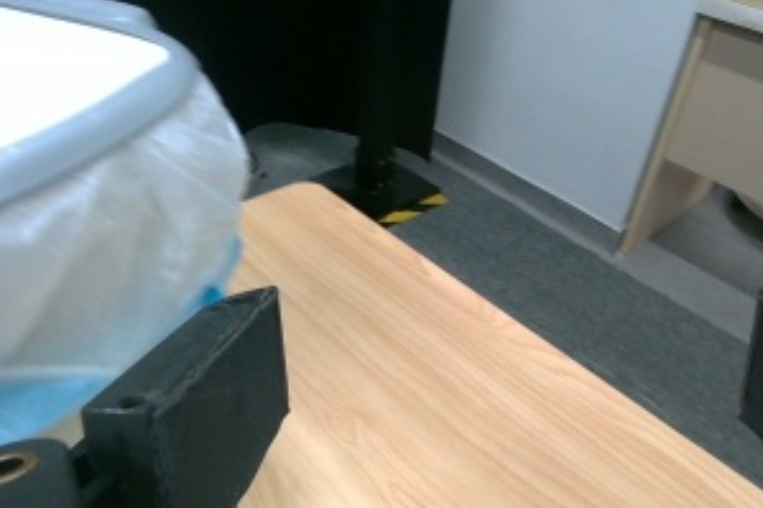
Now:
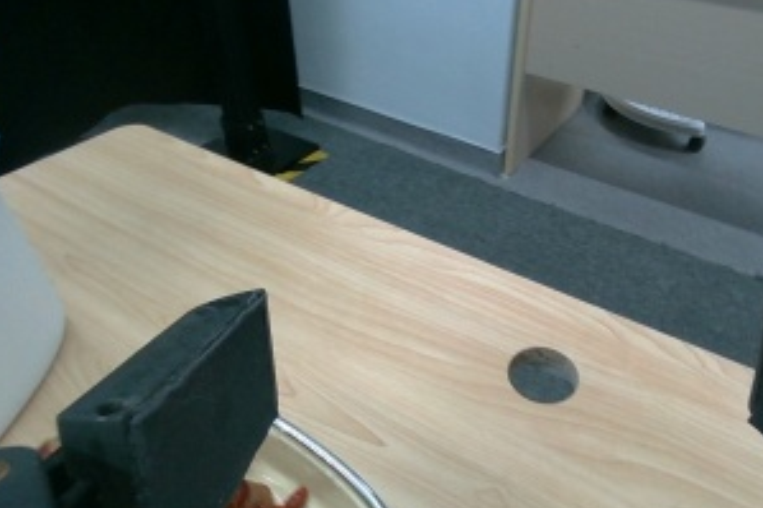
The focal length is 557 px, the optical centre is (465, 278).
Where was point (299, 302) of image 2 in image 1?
[462, 427]
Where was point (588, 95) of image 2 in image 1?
[717, 186]
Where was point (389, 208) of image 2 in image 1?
[499, 266]
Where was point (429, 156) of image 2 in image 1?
[546, 220]
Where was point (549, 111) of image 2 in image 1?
[678, 196]
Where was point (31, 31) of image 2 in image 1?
[213, 49]
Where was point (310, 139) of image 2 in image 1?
[432, 181]
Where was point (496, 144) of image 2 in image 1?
[618, 221]
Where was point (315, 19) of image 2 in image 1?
[462, 69]
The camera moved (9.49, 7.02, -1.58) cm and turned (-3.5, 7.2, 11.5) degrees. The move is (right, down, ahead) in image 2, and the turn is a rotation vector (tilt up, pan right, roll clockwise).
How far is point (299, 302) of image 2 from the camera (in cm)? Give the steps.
Match in image 1: (462, 427)
Lens distortion: small
Corrected for the turn = (462, 427) rotated by (3.5, -7.2, -11.5) degrees = (419, 397)
Disparity in x = 419 − 299 = 120 px
Pixels from centre = 419 − 465 = -46 px
Depth = (focal length × move right − pixels from centre × move ahead) ÷ disparity = (557 × 9.49 − (-46) × (-1.58)) ÷ 120 = (5285.93 − 72.68) ÷ 120 = 5213.25 ÷ 120 = 43.4 cm
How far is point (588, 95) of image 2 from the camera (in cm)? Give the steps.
Match in image 1: (717, 186)
Lens distortion: small
Corrected for the turn = (717, 186) rotated by (3.5, -7.2, -11.5) degrees = (615, 115)
Disparity in x = 615 − 588 = 27 px
Pixels from centre = 615 − 465 = 150 px
Depth = (focal length × move right − pixels from centre × move ahead) ÷ disparity = (557 × 9.49 − 150 × (-1.58)) ÷ 27 = (5285.93 − (-237)) ÷ 27 = 5522.93 ÷ 27 = 204.6 cm
